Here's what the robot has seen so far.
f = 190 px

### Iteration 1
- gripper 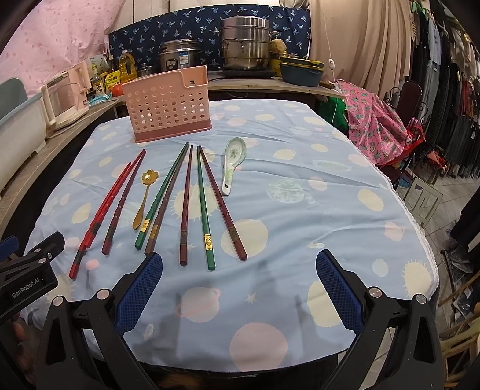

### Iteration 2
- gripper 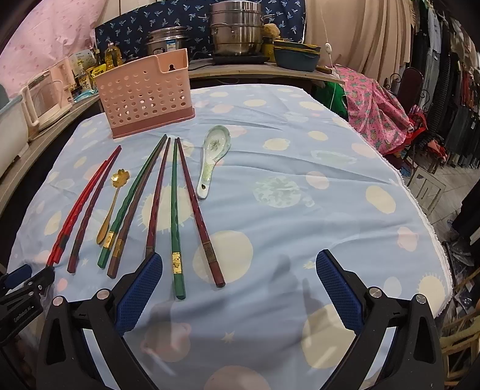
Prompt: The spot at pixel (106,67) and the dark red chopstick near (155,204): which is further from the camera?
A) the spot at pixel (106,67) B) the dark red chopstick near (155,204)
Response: A

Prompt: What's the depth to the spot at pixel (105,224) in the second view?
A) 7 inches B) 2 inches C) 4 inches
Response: A

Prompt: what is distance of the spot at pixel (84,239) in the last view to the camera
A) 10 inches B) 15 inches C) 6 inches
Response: C

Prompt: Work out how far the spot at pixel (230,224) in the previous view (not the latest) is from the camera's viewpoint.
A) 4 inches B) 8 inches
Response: B

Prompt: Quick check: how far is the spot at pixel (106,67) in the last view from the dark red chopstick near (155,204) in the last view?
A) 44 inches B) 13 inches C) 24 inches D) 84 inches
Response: A

